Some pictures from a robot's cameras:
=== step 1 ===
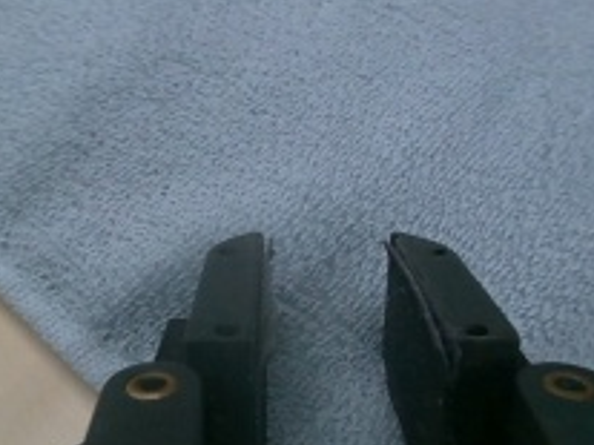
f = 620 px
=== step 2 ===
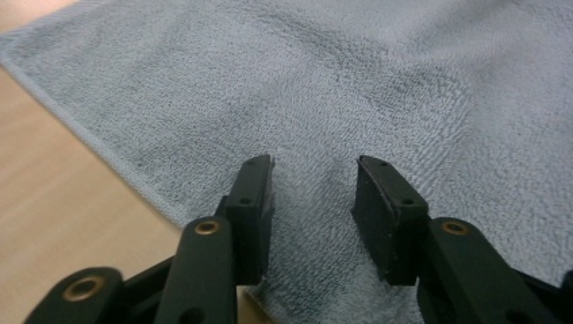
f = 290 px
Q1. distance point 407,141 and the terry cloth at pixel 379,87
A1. 0.04 m

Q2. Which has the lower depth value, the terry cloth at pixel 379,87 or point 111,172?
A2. Point 111,172

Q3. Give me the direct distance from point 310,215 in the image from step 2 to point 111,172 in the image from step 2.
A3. 0.08 m

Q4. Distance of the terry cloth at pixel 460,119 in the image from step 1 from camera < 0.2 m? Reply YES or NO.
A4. YES

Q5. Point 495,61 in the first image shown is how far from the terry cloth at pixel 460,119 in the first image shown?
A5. 0.03 m

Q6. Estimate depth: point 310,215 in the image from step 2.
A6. 0.09 m

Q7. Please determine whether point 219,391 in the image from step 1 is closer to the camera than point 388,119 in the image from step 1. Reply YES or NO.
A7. YES

